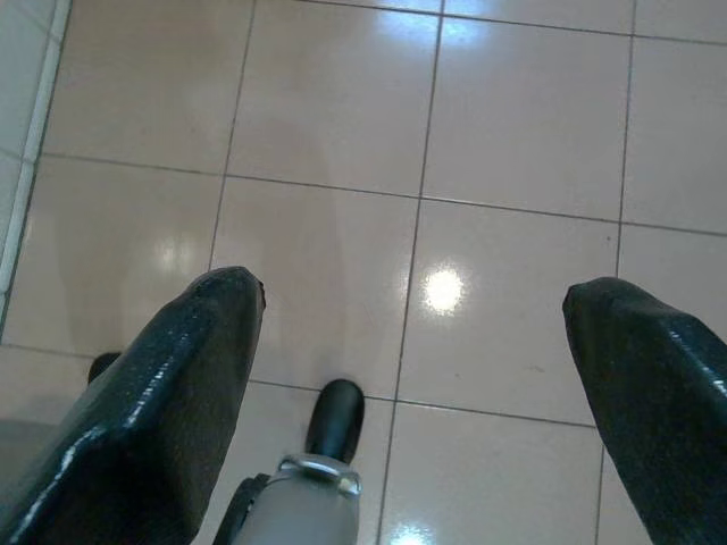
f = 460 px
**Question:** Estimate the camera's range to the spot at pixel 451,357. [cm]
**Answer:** 66

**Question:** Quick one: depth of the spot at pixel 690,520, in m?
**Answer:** 0.06

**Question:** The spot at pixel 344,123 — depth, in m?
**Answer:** 0.71

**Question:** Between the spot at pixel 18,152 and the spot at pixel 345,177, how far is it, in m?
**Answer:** 0.49

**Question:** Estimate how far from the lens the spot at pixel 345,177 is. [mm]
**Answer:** 696

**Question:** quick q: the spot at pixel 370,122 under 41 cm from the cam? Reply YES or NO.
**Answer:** NO.

